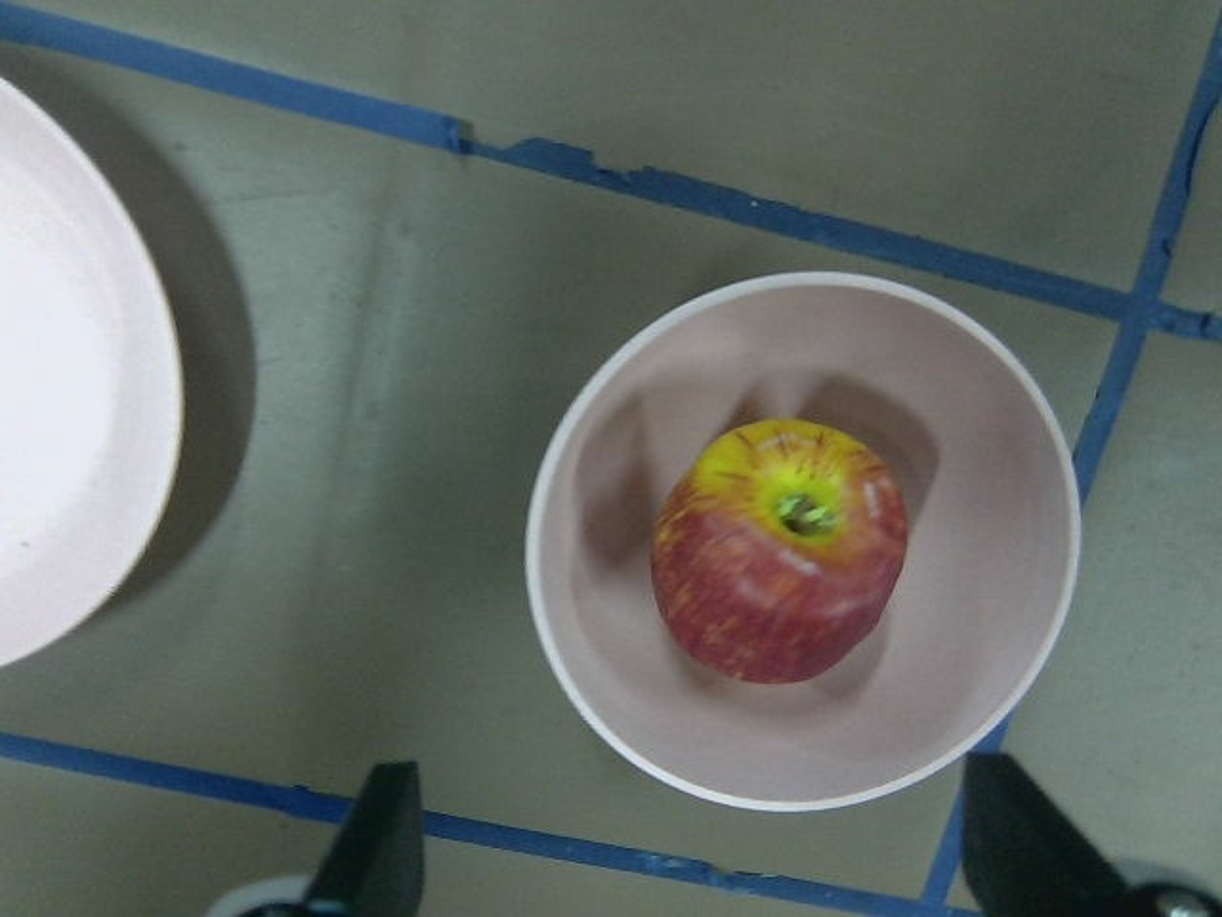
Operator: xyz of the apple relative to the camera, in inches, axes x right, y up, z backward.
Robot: [1.7, -1.0, -9.6]
